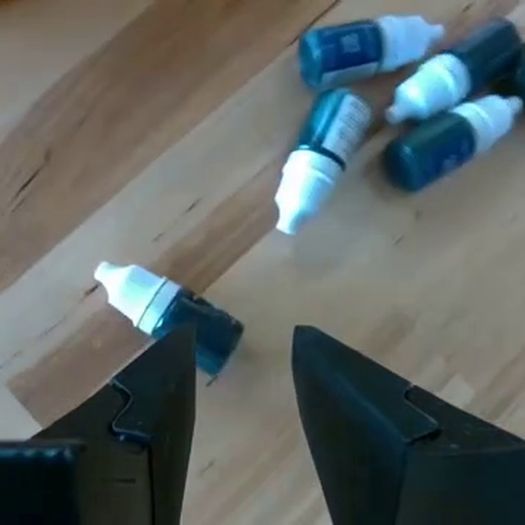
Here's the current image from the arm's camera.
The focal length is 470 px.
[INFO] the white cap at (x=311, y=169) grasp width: 0.015 m
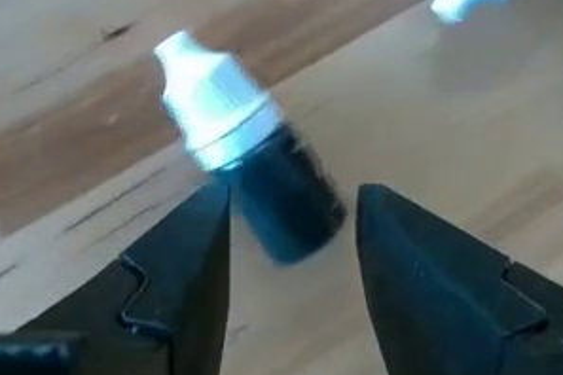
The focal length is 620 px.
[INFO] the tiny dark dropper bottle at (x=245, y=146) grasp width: 0.018 m
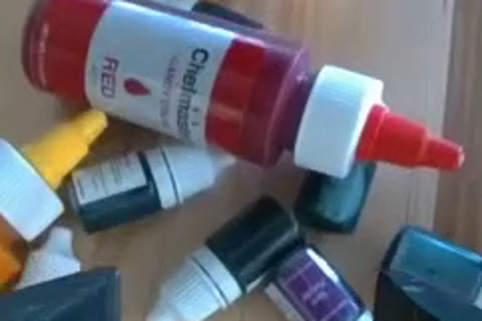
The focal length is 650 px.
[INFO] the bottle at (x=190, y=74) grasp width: 0.031 m
